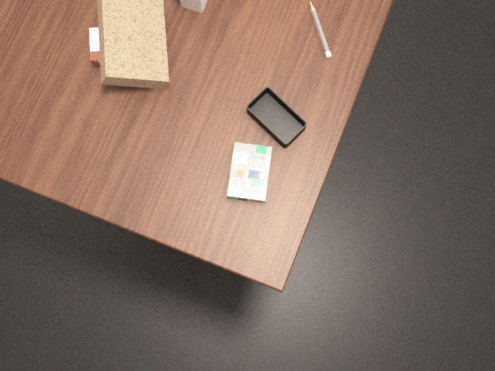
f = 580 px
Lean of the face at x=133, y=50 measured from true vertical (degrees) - 64°
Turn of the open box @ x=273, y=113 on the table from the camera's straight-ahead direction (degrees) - 45°
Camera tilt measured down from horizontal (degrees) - 79°
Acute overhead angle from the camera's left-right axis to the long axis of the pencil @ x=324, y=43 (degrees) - 74°
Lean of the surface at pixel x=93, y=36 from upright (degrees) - 90°
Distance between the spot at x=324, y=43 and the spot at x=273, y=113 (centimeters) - 13.7 centimetres
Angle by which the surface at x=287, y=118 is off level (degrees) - 1°
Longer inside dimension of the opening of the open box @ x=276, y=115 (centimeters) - 8.1 centimetres
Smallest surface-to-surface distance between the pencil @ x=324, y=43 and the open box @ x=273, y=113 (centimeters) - 10.4 centimetres
